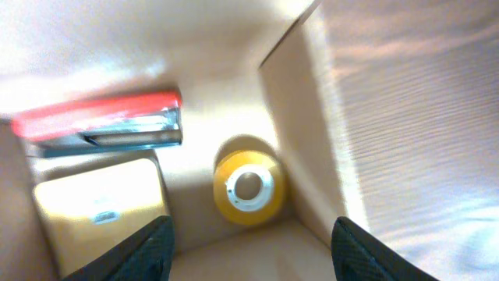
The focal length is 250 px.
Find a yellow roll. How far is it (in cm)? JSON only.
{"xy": [250, 211], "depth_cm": 19.3}
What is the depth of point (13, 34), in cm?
9.0
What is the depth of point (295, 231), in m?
0.19
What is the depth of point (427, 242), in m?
0.25
